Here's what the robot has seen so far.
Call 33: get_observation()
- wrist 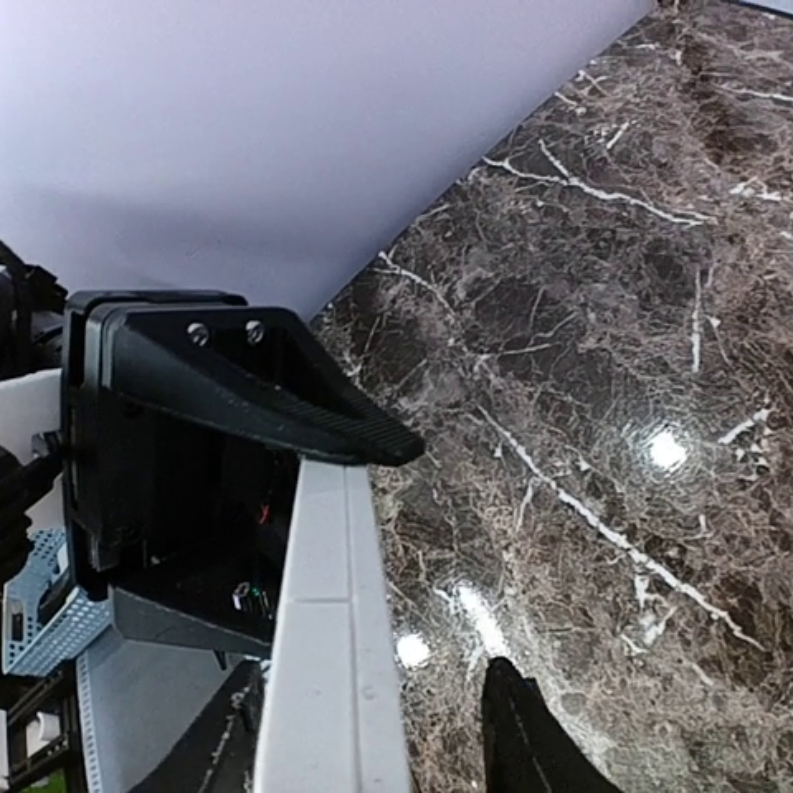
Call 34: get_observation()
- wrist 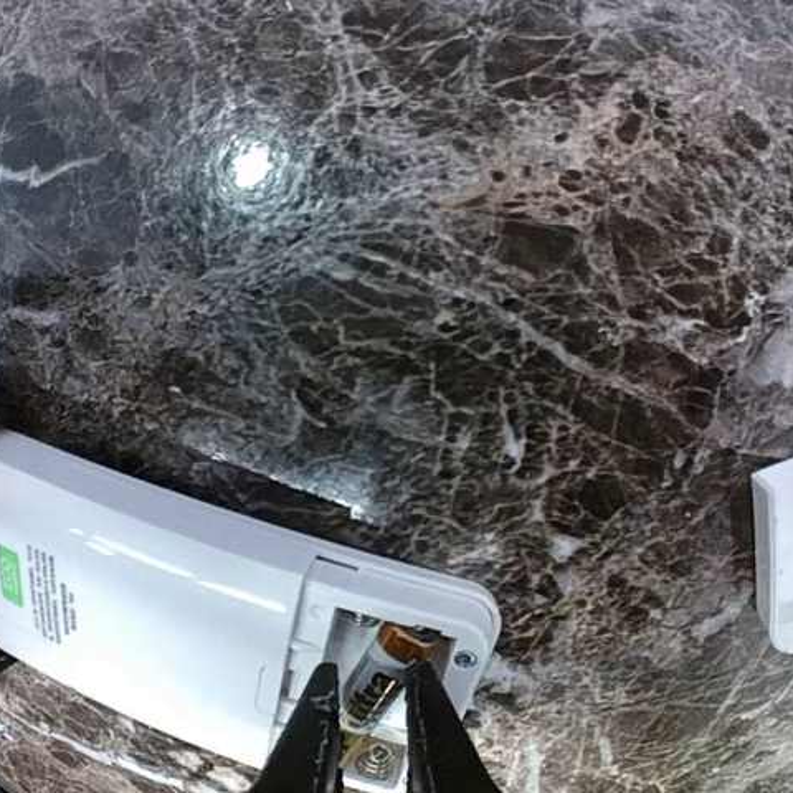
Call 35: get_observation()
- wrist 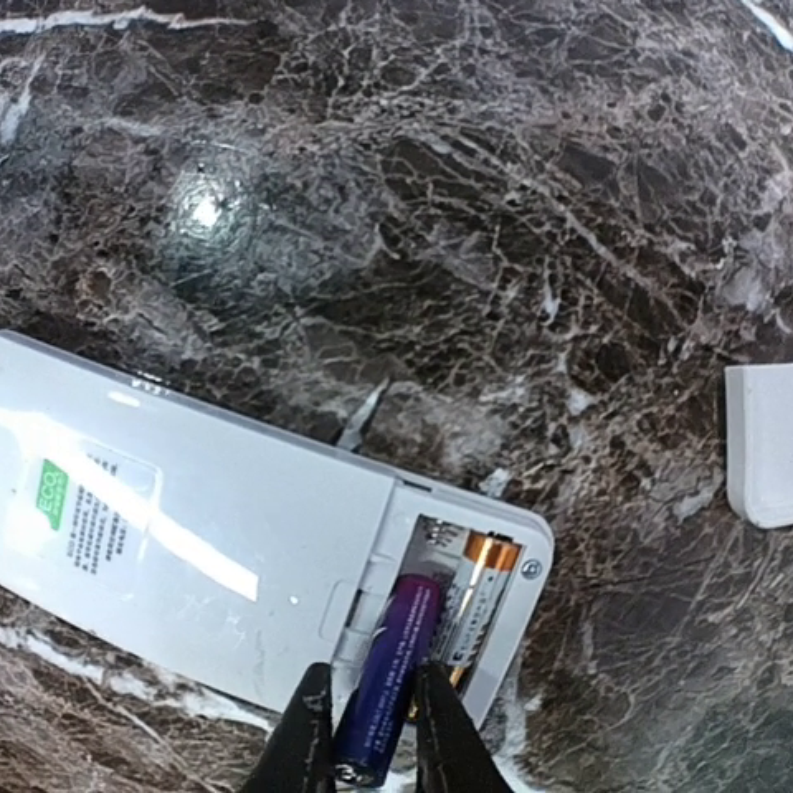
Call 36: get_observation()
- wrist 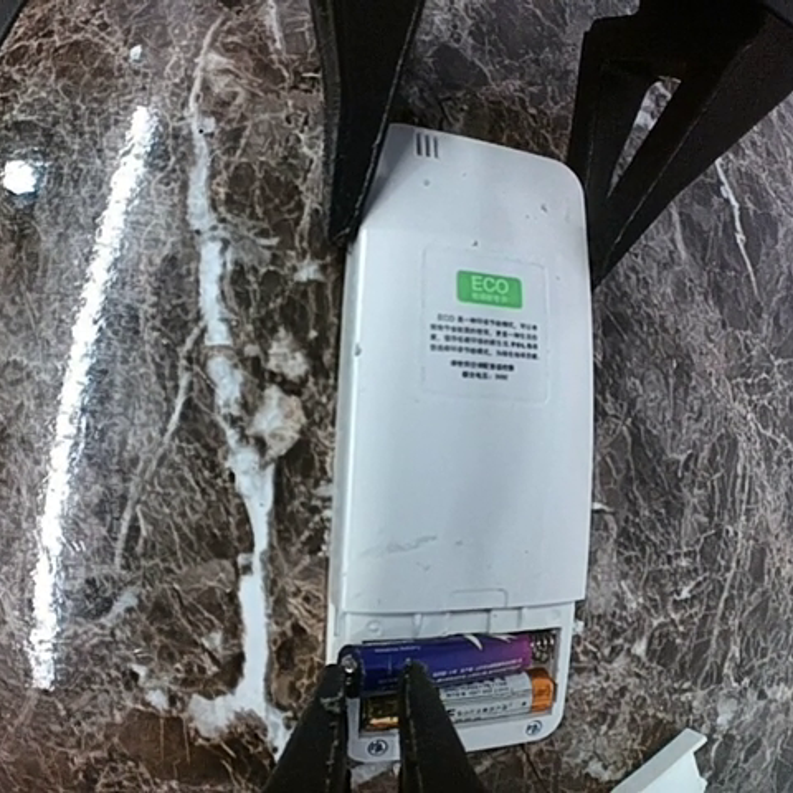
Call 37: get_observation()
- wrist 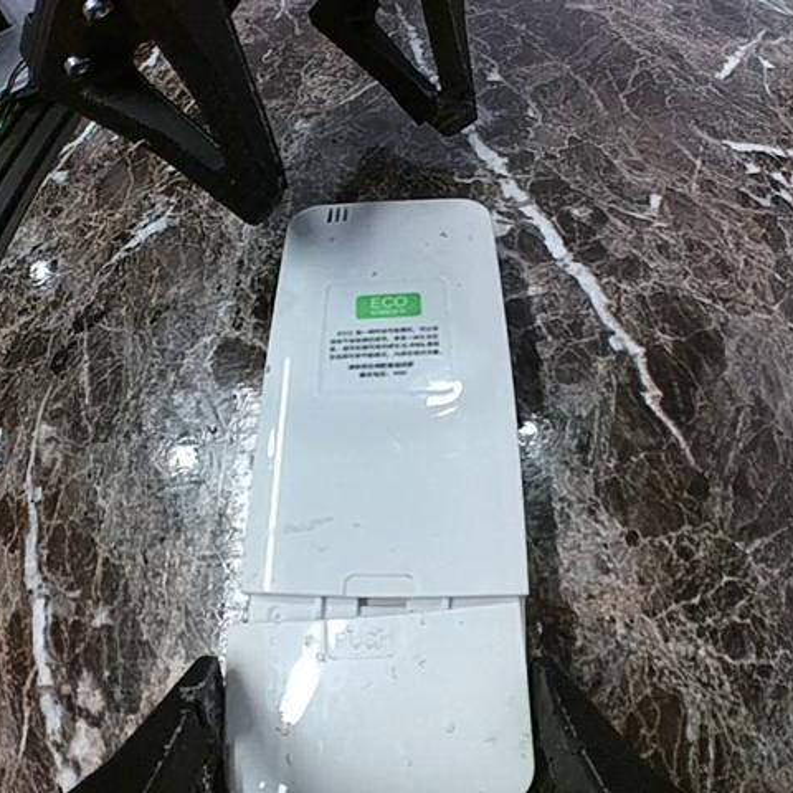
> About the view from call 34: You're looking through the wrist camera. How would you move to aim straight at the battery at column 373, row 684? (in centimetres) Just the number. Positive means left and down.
[0.0, -1.1]
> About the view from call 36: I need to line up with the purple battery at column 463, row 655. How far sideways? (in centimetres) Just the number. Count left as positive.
-1.8
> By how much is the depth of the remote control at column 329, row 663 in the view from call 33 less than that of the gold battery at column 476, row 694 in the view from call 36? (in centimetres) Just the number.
4.1
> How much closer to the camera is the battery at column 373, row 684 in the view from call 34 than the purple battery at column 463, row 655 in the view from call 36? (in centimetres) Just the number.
2.1
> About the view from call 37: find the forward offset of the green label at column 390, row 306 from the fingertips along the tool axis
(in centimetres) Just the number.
6.4
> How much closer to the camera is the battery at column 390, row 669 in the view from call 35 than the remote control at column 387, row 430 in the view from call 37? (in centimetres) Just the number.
2.2
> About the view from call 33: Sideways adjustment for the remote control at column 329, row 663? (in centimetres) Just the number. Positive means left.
0.5
